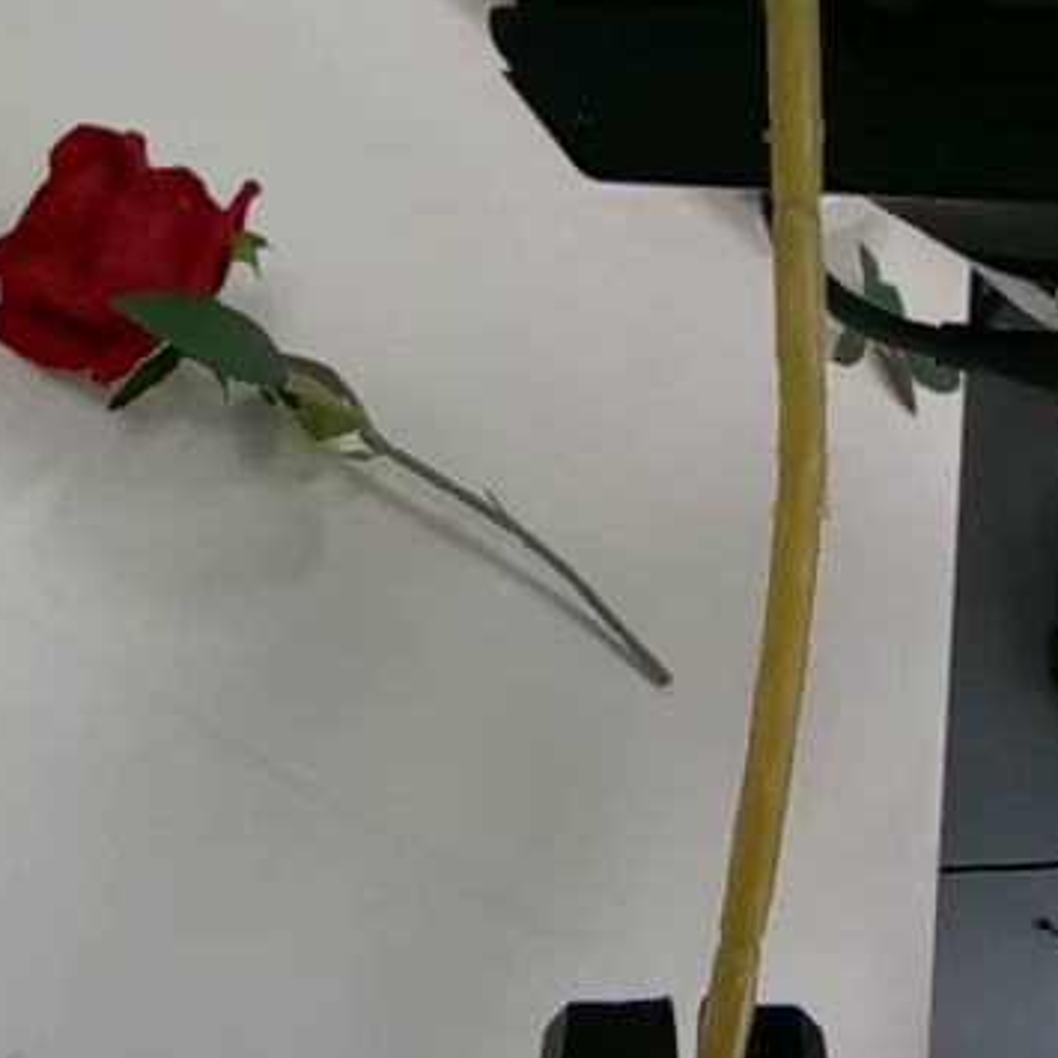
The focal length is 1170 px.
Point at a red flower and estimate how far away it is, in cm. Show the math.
Pixel: (99, 219)
Edges: (61, 368), (148, 156)
Apparent size = sqrt((148 - 61)^2 + (368 - 156)^2) = 229 px
True size ≈ 7.5 cm
Distance = focal length * true size / apparent size = 1170 * 7.5 / 229 = 38.3 cm
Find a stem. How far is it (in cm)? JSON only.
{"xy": [490, 508], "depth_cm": 48.4}
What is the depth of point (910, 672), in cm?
64.3
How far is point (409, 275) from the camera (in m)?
0.525
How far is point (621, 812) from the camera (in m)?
0.463
